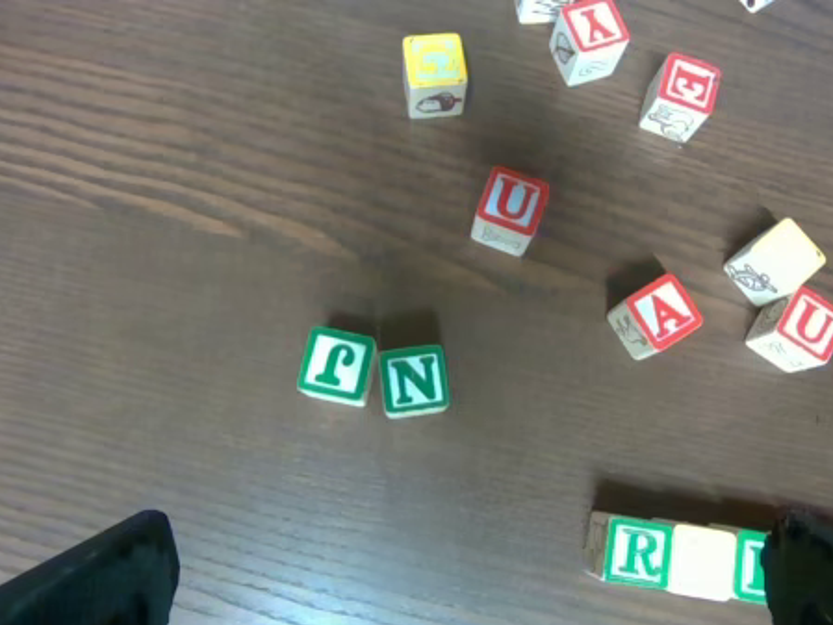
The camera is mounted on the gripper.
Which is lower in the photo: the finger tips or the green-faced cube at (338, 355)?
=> In the photo, the finger tips appear lower than the green-faced cube at (338, 355).
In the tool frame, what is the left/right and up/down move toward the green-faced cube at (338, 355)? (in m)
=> You'd move 0.056 m left and 0.056 m down.
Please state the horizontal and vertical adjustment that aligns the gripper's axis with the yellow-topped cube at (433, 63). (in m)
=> Move 0.015 m left and 0.061 m up.
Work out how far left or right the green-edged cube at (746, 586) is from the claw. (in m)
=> From here, 0.128 m right.
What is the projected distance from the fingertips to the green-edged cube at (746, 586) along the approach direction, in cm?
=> About 12.1 cm.
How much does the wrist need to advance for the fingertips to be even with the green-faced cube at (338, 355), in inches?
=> Approx. 6.7 in.
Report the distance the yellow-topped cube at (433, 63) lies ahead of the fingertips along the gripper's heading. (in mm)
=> Approximately 265 mm.
